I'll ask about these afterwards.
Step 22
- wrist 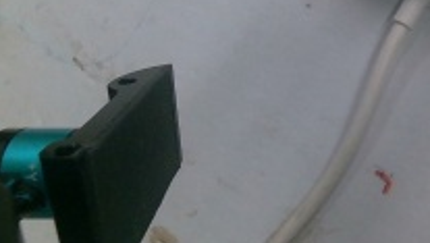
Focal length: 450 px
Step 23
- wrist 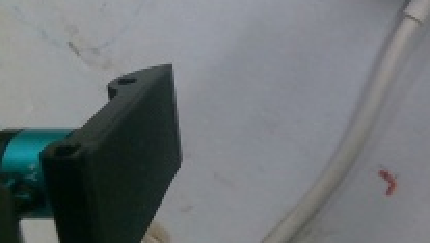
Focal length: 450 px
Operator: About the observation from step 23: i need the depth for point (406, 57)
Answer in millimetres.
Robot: The distance between the lens and point (406, 57) is 191 mm.
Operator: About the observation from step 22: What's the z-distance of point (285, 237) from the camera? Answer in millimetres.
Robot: Measured from the camera, point (285, 237) is 214 mm away.
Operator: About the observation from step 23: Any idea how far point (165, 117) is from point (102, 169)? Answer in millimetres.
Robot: A string stretched from point (165, 117) to point (102, 169) would measure 31 mm.
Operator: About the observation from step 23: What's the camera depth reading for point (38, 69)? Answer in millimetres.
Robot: Point (38, 69) has a depth from the camera of 259 mm.
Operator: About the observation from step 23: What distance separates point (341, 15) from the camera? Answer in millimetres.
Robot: Point (341, 15) lies at roughly 205 mm from the camera.
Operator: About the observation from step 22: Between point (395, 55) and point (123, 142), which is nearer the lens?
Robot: Depth-wise, of point (123, 142) and point (395, 55), the nearer is point (123, 142).
